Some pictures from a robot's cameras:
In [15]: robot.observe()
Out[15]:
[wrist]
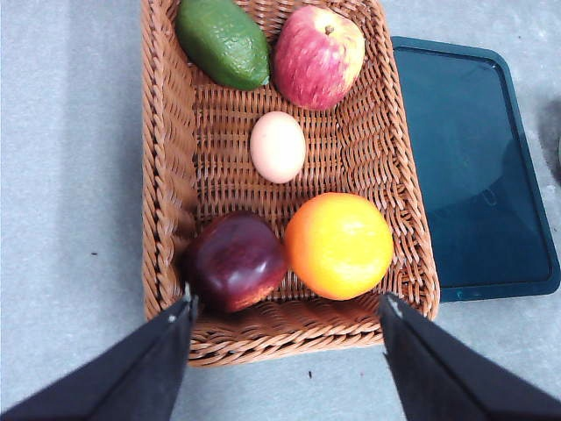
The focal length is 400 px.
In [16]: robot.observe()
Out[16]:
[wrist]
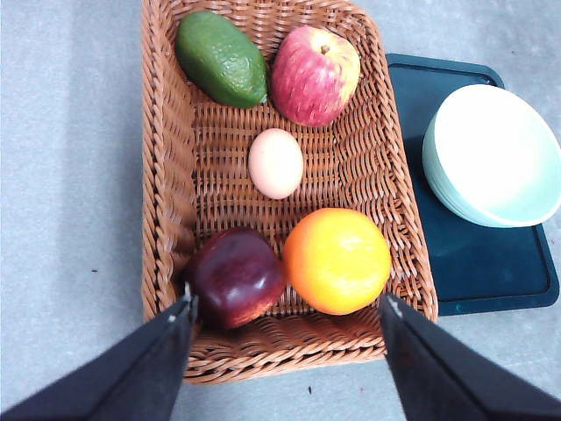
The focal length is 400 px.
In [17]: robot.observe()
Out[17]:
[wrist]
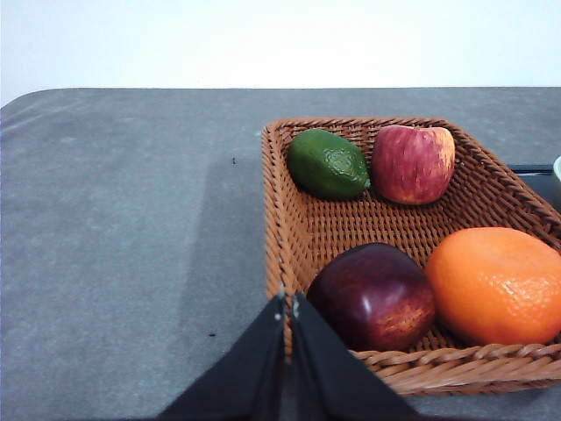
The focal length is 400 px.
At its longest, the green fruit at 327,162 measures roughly 8 cm.
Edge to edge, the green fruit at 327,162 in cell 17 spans 6 cm.
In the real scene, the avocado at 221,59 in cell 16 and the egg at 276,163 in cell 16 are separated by 9 cm, point to point.
